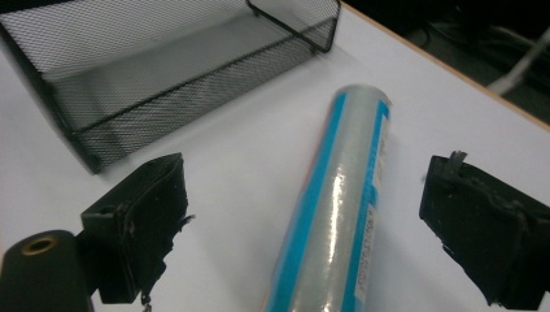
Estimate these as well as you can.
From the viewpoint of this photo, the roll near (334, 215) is 18 centimetres away.
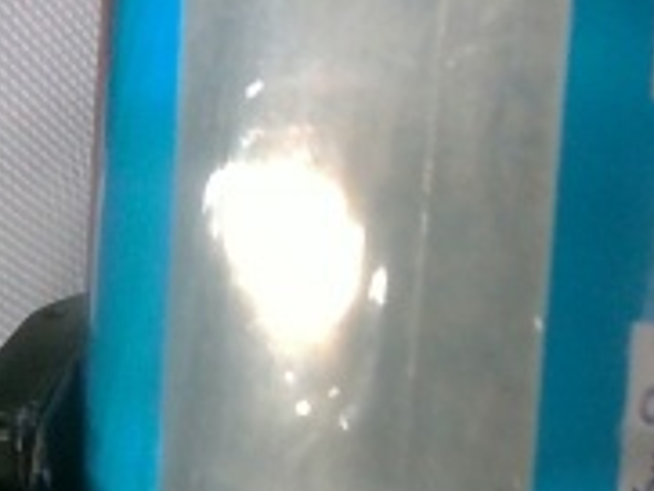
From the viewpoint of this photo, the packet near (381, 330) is 6 centimetres away.
